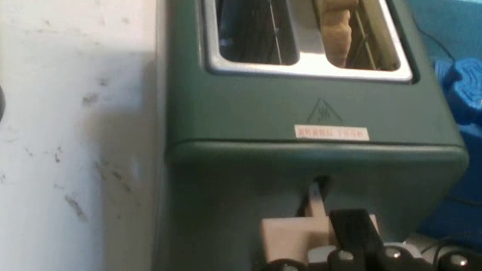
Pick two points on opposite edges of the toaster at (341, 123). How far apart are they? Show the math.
True size ≈ 12.4 cm
Opposite edges: (161, 123), (454, 123)
Apparent size = 454 - 161 = 293 px
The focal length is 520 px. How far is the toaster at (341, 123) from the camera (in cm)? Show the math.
Distance from the camera = focal length · true size / apparent size = 520 · 12.4 / 293 = 22.0 cm
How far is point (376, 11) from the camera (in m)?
0.262
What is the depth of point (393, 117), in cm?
21.7
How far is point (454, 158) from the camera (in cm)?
21.5
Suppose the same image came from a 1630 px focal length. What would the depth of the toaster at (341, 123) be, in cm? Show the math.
Distance from the camera = focal length · true size / apparent size = 1630 · 12.4 / 293 = 69.0 cm
